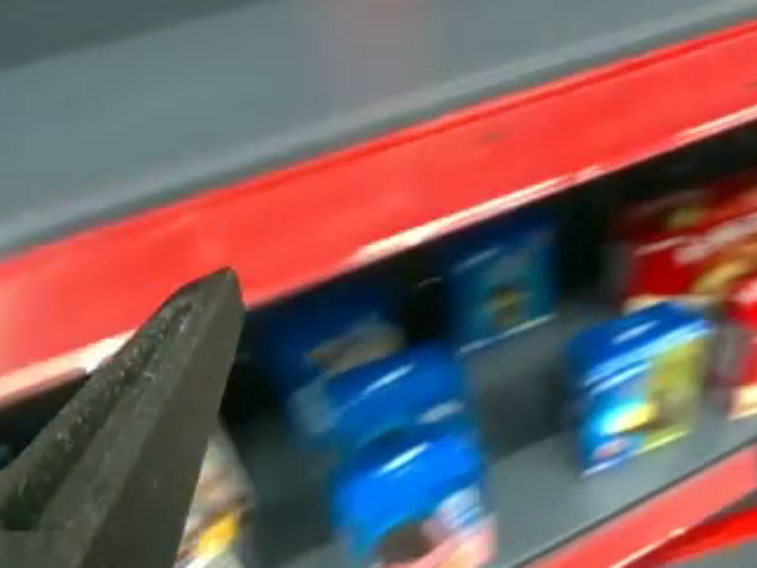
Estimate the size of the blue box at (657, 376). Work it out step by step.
Actual size: about 10.8 cm
Edges: (576, 405), (703, 360)
Apparent size = sqrt((703 - 576)^2 + (405 - 360)^2) = 135 px
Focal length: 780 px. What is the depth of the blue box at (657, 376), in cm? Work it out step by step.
Depth = focal length * actual size / apparent size = 780 * 10.8 / 135 = 62.4 cm
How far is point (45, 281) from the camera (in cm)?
23.8
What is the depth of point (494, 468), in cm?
65.5
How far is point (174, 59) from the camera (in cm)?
31.3
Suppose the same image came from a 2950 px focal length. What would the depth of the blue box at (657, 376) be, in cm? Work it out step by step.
Depth = focal length * actual size / apparent size = 2950 * 10.8 / 135 = 236.0 cm
